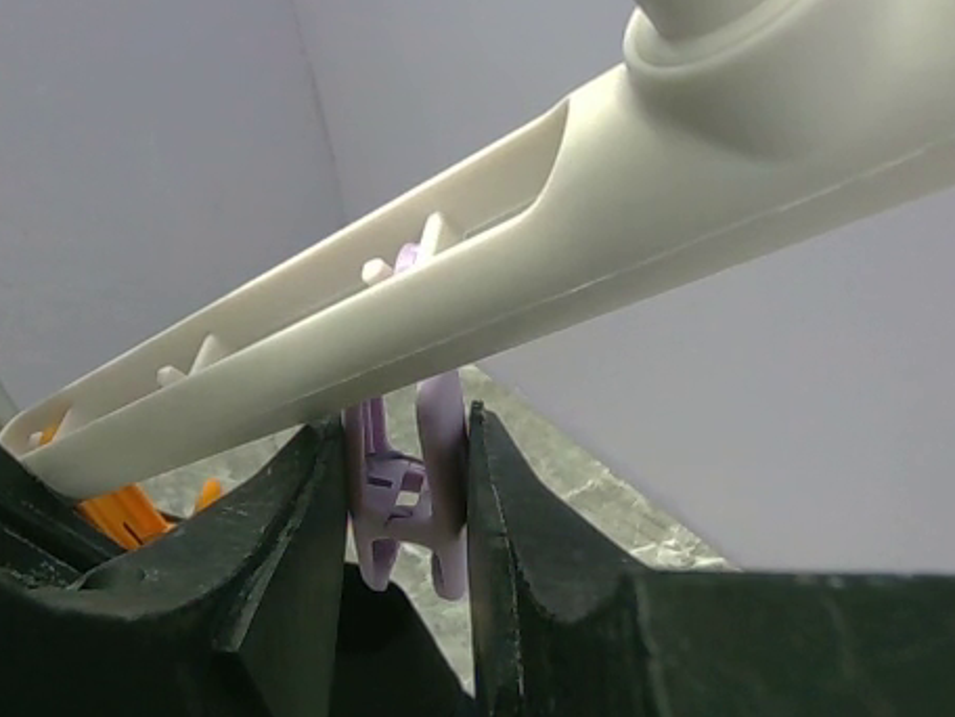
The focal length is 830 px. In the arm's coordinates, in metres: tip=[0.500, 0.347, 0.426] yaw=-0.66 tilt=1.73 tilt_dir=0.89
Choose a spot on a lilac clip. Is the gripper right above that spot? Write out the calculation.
Lilac clip: at (382, 472)
Spot straight below the gripper: (407, 429)
Error right in the image ~ -0.004 m
Error up in the image ~ -0.011 m
Image right, in the arm's axes = (cos(yaw), sin(yaw)) = (cos(-0.66), sin(-0.66)) = (0.790, -0.613)
Image up, in the arm's axes = (-sin(yaw), cos(yaw)) = (0.613, 0.790)
Move = error right * image right + error up * image up = -0.004 * (0.790, -0.613) + (-0.011) * (0.613, 0.790) = (-0.010, -0.006) m
New position = tip + move = (0.500, 0.347) + (-0.010, -0.006) = (0.490, 0.341) m
Distance to move = sqrt((-0.010)**2 + (-0.006)**2) = 0.012 m
Lined up (within 0.02 m)? 0.012 < 0.02, so yes
